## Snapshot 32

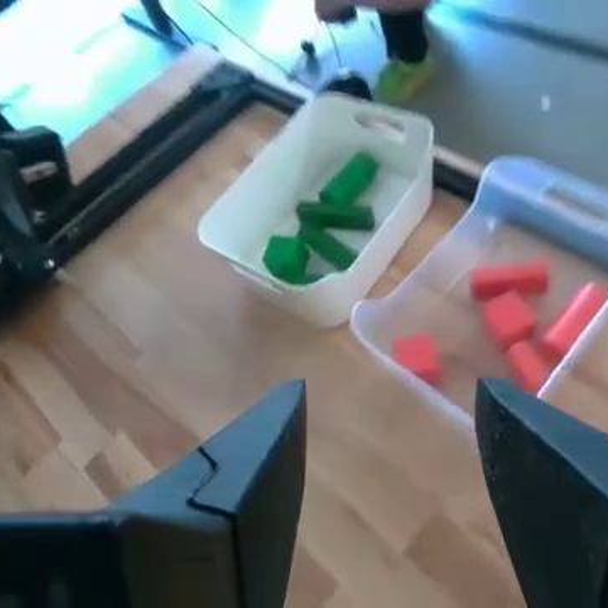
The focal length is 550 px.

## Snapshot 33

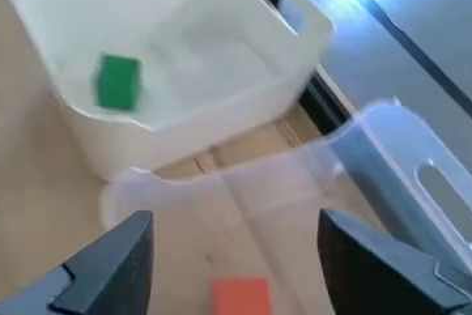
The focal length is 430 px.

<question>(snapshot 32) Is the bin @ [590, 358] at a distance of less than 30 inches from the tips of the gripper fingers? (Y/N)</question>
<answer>Y</answer>
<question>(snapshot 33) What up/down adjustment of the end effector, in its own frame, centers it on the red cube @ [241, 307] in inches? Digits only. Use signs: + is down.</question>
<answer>4.1</answer>
